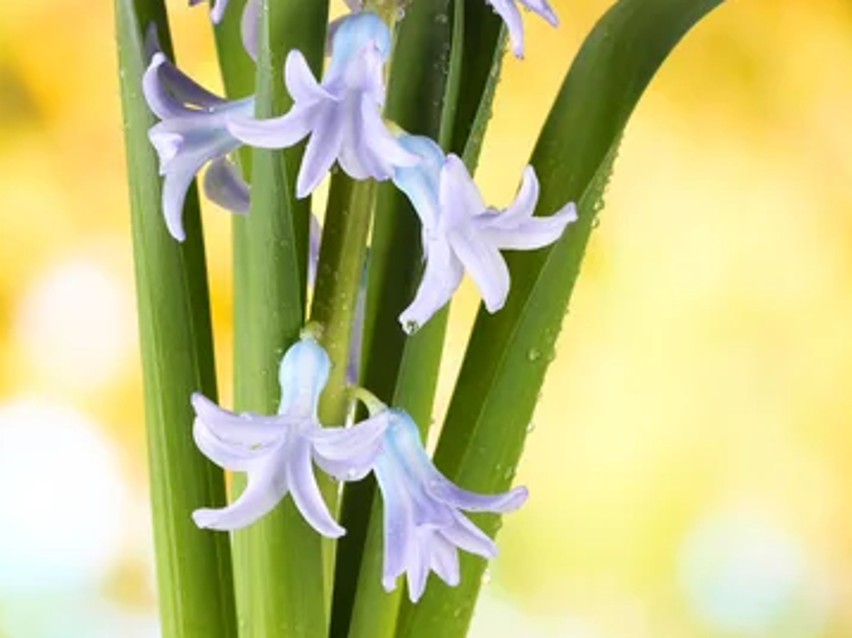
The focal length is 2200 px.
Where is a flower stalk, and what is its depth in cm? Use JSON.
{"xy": [341, 186], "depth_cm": 36.1}
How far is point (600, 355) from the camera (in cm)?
51.4
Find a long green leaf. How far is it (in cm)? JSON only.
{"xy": [496, 453], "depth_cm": 37.9}
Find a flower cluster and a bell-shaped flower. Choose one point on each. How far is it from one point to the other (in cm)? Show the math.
Flower cluster: pixel (358, 155), depth ≈ 33.4 cm
Bell-shaped flower: pixel (191, 136), depth ≈ 35.2 cm
Gap across the image ≈ 2.7 cm
Depth gap = 35.2 - 33.4 = 1.8 cm
Straight-line distance = sqrt(gap across the image^2 + depth gap^2) = sqrt(2.7^2 + 1.8^2) = 3.2 cm
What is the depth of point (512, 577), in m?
0.51
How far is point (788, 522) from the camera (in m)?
0.51
